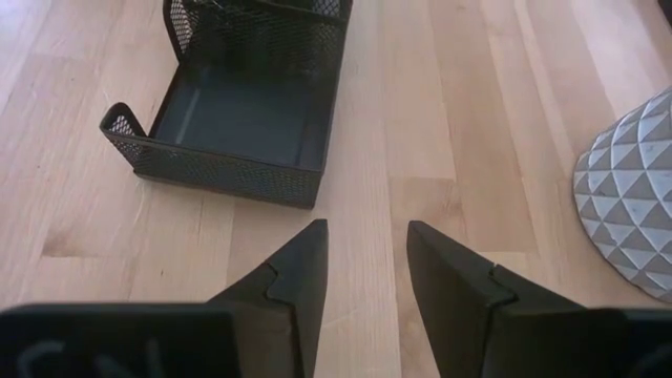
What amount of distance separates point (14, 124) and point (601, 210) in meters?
0.354

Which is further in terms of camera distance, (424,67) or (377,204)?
(424,67)

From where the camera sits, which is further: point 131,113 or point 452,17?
point 452,17

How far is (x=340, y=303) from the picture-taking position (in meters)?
0.181

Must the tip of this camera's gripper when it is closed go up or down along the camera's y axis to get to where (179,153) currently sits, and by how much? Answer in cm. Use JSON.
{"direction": "up", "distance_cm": 3.5}

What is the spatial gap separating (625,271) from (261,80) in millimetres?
257

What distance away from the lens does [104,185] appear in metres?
0.189

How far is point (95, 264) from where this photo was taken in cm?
17.2

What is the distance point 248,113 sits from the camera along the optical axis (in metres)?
0.218

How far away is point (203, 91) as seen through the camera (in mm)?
220

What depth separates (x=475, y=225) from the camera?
210mm

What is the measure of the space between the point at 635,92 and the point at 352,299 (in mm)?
292

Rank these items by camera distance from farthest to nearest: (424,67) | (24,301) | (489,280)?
(424,67) → (24,301) → (489,280)

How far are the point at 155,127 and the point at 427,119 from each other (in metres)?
0.177

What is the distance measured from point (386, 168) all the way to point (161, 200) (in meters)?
0.136

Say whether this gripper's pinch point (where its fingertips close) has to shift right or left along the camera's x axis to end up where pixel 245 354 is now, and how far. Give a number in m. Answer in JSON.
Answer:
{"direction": "left", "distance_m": 0.021}

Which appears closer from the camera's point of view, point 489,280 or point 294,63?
point 489,280

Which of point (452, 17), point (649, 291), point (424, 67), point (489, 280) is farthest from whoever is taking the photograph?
point (452, 17)

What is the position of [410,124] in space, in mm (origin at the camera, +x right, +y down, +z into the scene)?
(52, -44, 234)

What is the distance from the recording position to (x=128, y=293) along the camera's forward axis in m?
0.169

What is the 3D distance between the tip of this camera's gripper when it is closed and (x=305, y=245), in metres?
0.031

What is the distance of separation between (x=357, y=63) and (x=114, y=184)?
0.582 ft

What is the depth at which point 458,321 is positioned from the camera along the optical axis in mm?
70

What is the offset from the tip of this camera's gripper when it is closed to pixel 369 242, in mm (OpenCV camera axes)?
(9, 12, 88)

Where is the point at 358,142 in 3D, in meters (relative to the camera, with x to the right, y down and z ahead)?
(0.015, -0.030, 0.223)

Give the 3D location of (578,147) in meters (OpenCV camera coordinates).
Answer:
(0.178, -0.030, 0.246)

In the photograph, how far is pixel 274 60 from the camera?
0.754ft
